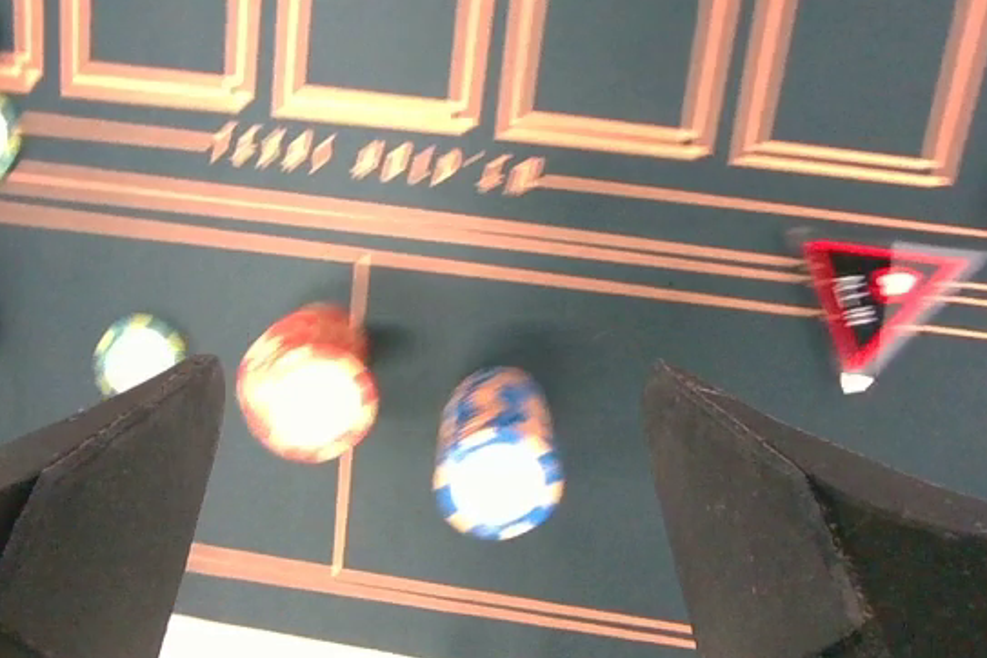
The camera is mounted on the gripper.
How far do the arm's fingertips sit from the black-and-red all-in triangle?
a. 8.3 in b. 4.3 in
a
